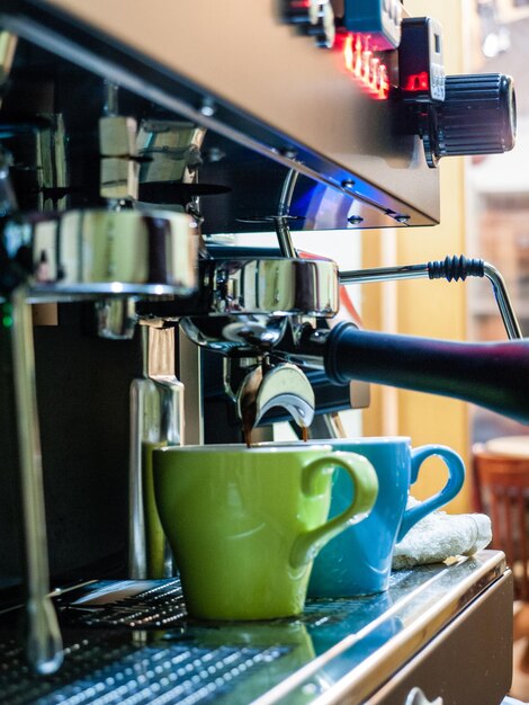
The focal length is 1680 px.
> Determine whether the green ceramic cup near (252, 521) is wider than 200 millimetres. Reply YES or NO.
NO
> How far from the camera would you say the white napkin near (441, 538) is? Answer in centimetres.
96.2 centimetres
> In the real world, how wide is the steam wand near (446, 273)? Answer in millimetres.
14 millimetres
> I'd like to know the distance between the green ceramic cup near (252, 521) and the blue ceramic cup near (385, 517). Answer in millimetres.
108 millimetres
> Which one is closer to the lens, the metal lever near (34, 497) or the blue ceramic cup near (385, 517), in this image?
The metal lever
